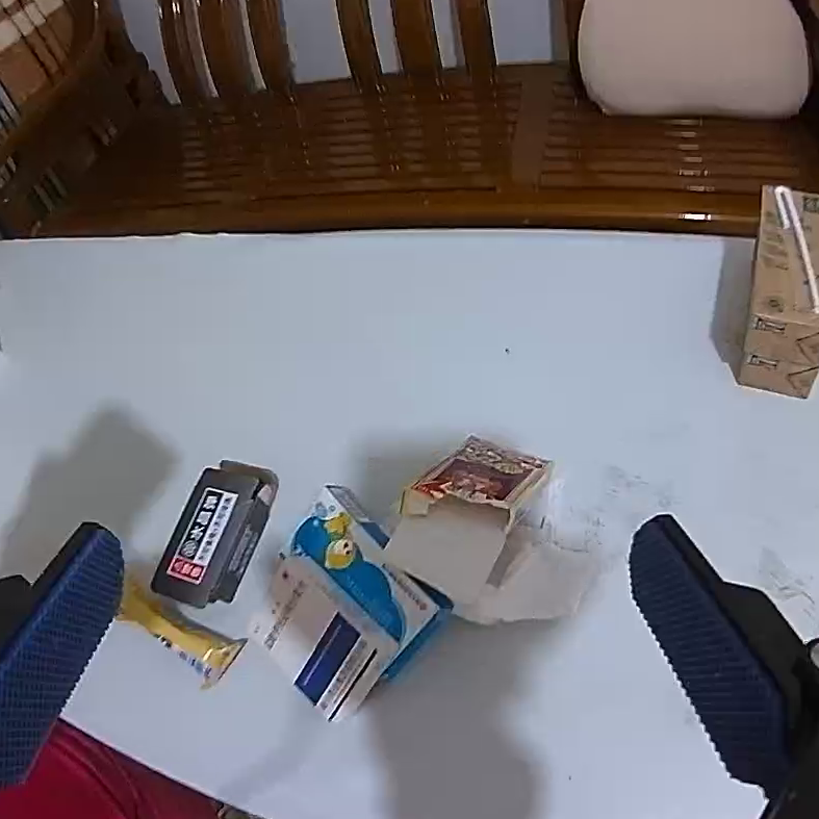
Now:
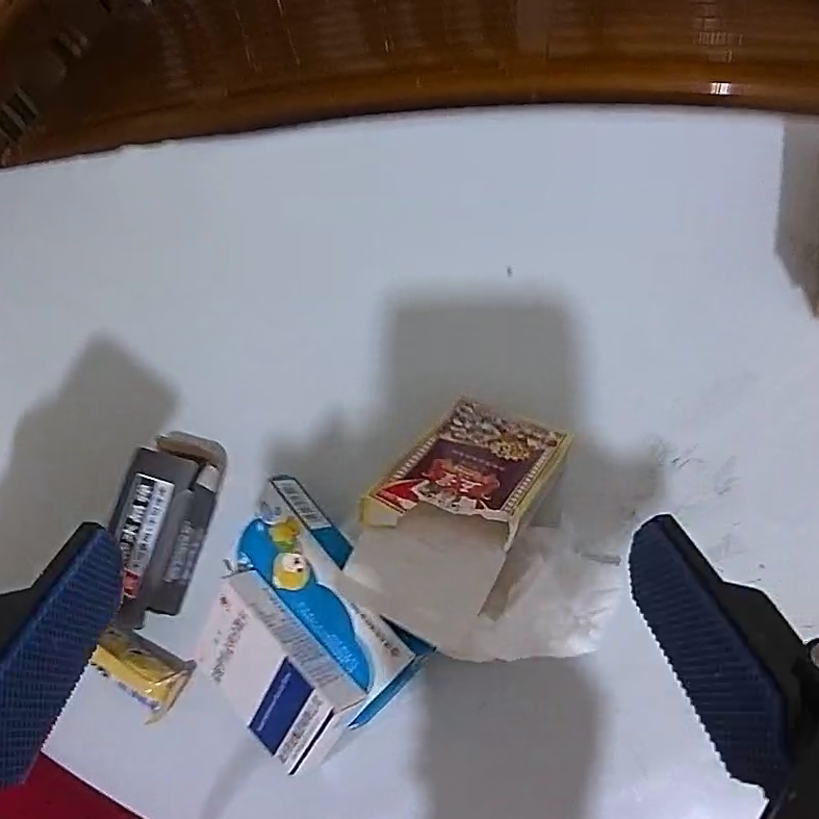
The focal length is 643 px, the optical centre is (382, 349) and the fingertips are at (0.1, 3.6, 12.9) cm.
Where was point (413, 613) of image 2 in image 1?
[438, 577]
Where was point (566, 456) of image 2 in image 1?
[548, 476]
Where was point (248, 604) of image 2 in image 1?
[306, 576]
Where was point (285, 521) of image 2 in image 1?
[338, 516]
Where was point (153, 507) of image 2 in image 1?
[219, 513]
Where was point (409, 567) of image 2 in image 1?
[435, 546]
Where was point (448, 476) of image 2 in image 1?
[466, 480]
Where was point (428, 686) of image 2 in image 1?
[441, 647]
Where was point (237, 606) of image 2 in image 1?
[297, 578]
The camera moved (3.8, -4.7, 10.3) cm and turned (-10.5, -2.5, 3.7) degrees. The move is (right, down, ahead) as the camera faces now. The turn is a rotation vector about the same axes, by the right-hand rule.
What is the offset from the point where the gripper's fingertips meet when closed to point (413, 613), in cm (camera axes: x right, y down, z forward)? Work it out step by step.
In image 1: (438, 577)
Lens distortion: small
Corrected for the turn = (438, 577) rotated by (10.5, 2.5, -3.7) degrees = (474, 447)
Parallax in y = 447 - 613 = -166 px
Pixels from centre = 447 - 349 = 98 px
Depth = (focal length × move down - pixels from centre × move ahead) / parallax = (643 × (-4.7) - 98 × 10.3) / (-166) = (-3022.1 - 1009.4) / (-166) = -4031.5 / (-166) = 24.3 cm
Right of the camera ≈ 1.2 cm
Down from the camera ≈ 10.6 cm
From the fingertips = (right, down, depth) - fingertips = (1.2, 10.6, 24.3) - (0.1, 3.6, 12.9) = (1.1, 7.0, 11.4) cm
Would the fingertips close on that exact spot? no
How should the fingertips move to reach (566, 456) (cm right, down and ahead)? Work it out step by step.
In image 1: (548, 476)
Lens distortion: small
Corrected for the turn = (548, 476) rotated by (10.5, 2.5, -3.7) degrees = (579, 346)
Parallax in y = 346 - 456 = -110 px
Pixels from centre = 346 - 349 = -3 px
Depth = (focal length × move down - pixels from centre × move ahead) / parallax = (643 × (-4.7) - (-3) × 10.3) / (-110) = (-3022.1 - (-30.9)) / (-110) = -2991.2 / (-110) = 27.2 cm
Right of the camera ≈ 8.1 cm
Down from the camera ≈ 4.7 cm
From the fingertips = (right, down, depth) - fingertips = (8.1, 4.7, 27.2) - (0.1, 3.6, 12.9) = (8.0, 1.1, 14.3) cm
Would the fingertips close on that exact spot? no
